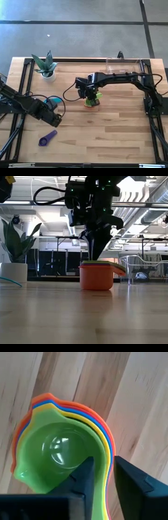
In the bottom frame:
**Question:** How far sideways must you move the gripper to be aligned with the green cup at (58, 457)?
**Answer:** I'd say 3.9cm left.

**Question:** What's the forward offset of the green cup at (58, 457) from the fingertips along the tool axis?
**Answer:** The green cup at (58, 457): 2.1cm.

